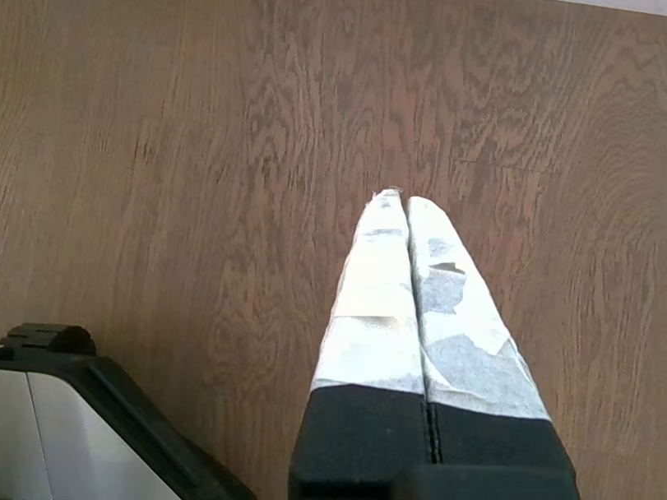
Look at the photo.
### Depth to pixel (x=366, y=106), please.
~67.4 cm

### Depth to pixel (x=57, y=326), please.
~61.6 cm

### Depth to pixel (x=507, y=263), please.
~66.1 cm

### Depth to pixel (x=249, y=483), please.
~65.4 cm

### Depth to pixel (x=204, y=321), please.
~66.7 cm

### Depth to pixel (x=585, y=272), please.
~65.9 cm

